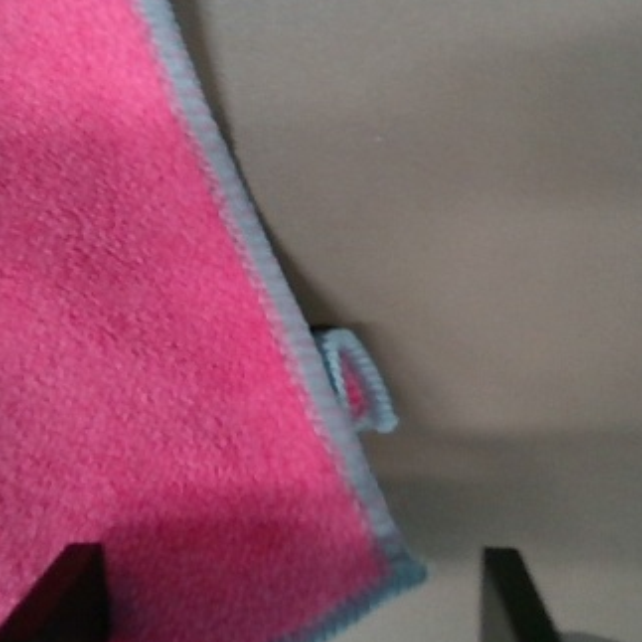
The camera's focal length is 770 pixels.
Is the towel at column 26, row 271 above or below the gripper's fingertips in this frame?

above

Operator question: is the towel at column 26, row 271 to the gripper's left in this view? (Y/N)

Y

